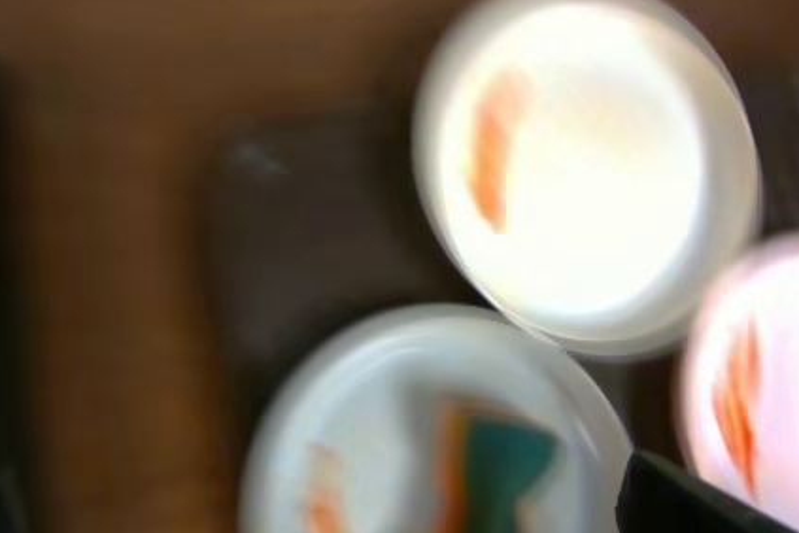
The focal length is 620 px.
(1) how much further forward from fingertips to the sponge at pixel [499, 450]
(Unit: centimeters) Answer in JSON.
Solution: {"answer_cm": 15.4}
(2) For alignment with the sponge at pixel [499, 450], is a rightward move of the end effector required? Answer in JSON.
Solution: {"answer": true}
